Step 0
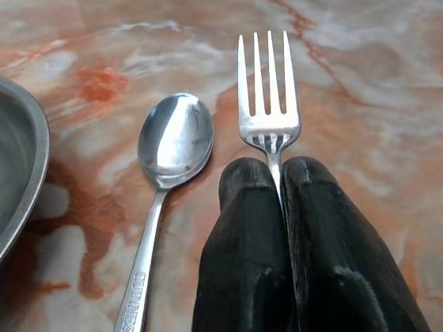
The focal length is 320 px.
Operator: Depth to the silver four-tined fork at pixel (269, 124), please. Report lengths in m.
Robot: About 0.13 m.
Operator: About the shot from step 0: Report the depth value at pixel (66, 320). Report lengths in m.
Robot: Pixel (66, 320) sits about 0.12 m away.
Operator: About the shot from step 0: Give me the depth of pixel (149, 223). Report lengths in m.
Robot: Its depth is about 0.14 m.
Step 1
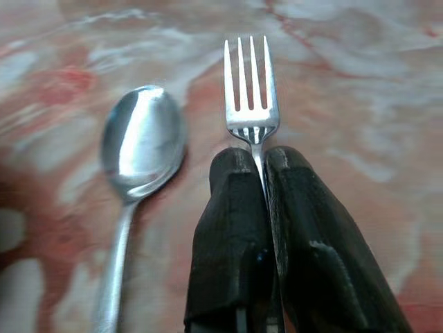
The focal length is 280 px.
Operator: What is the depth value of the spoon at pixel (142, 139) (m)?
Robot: I'd estimate 0.12 m.
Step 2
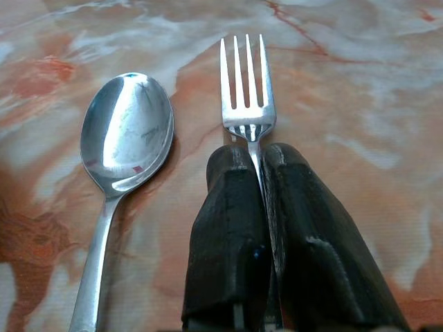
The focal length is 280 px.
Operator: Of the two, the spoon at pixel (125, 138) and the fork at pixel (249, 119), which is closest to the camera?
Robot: the spoon
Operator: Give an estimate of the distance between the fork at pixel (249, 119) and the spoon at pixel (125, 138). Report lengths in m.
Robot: Around 0.06 m, point to point.
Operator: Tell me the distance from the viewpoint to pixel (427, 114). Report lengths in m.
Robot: The depth is 0.13 m.
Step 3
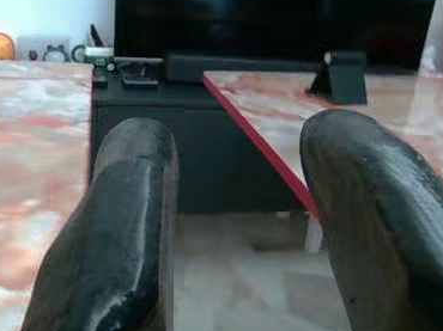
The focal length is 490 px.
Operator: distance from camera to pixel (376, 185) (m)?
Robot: Depth: 0.07 m.
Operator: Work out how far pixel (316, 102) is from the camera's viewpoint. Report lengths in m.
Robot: About 0.74 m from the camera.
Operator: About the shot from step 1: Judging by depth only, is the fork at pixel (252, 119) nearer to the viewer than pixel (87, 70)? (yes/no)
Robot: Yes.
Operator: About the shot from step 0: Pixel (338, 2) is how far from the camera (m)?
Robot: 0.34 m from the camera.
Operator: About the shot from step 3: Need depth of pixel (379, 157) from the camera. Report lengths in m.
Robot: Its depth is about 0.08 m.
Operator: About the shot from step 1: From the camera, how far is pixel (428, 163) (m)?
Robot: Pixel (428, 163) sits about 0.13 m away.
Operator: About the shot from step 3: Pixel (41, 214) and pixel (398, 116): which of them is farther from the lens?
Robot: That would be pixel (398, 116).
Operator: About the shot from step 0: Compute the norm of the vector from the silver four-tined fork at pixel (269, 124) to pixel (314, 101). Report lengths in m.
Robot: Straight line: 0.10 m.
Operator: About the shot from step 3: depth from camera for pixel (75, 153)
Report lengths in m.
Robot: Estimated at 0.47 m.
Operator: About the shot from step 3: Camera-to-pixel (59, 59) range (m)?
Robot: I'd say 1.41 m.
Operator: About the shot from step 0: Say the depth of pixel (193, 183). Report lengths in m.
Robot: It's about 0.16 m away.
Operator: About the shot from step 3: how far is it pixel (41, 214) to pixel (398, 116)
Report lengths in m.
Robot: Best guess: 0.53 m.
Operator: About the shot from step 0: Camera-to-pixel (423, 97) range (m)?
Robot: That's 0.22 m.
